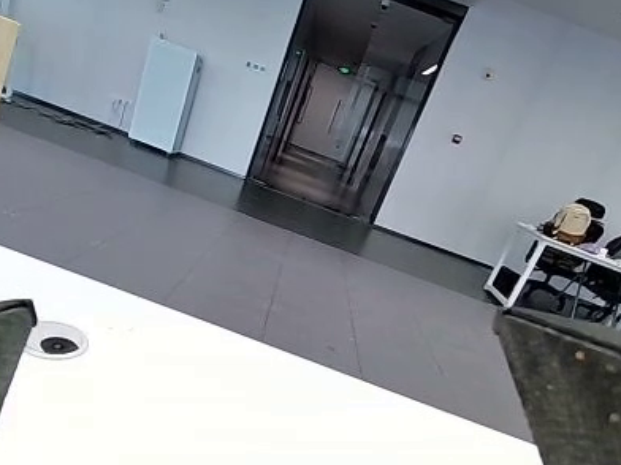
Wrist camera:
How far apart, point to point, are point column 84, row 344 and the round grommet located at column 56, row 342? 2.4 centimetres.
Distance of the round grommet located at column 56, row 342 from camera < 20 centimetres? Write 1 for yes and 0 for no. 0
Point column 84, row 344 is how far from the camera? 40.0 centimetres.
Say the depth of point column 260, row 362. 48.0 centimetres.
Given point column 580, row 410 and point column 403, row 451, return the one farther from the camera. Point column 403, row 451.
